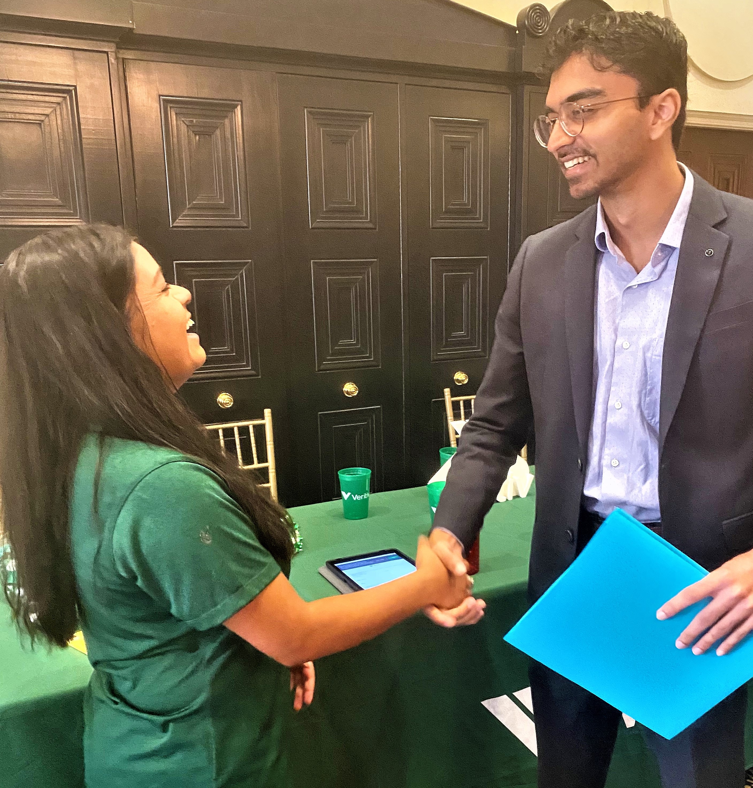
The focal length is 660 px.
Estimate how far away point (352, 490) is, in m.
1.745
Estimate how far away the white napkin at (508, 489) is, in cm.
186.7
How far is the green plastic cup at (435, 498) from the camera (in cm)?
157.6
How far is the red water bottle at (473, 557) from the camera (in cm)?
141.6
